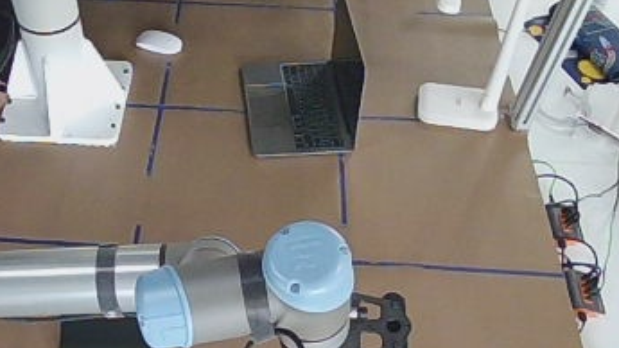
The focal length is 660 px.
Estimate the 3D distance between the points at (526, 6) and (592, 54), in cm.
63.5
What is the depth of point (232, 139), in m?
1.424
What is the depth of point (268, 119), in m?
1.448
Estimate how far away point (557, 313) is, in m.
1.175
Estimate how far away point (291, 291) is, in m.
0.549
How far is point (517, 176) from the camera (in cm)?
136.3
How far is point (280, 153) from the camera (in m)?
1.394
